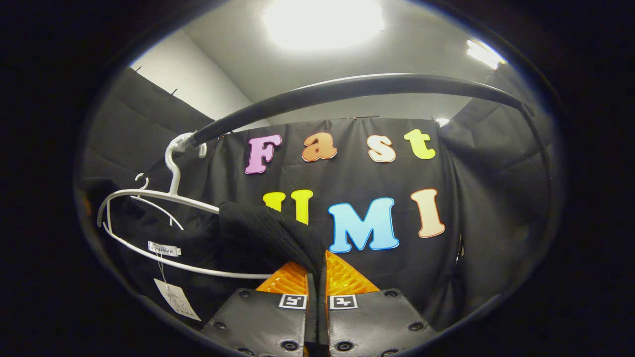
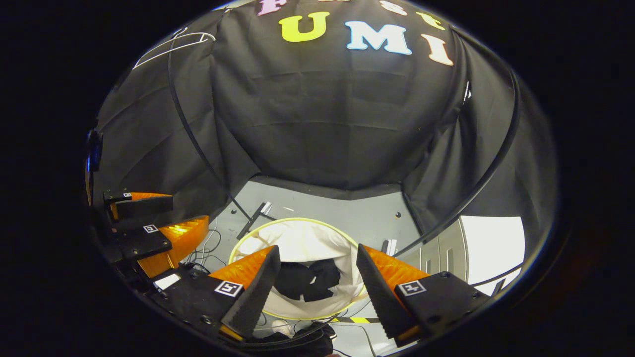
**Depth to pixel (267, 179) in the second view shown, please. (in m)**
Estimated at 1.305 m.

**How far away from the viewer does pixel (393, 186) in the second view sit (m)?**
Close to 1.272 m.

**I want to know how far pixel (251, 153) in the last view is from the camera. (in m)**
Roughly 1.079 m.

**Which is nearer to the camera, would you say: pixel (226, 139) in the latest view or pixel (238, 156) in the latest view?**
Pixel (226, 139) in the latest view sits closer.

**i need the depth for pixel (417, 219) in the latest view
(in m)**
That's 1.026 m.

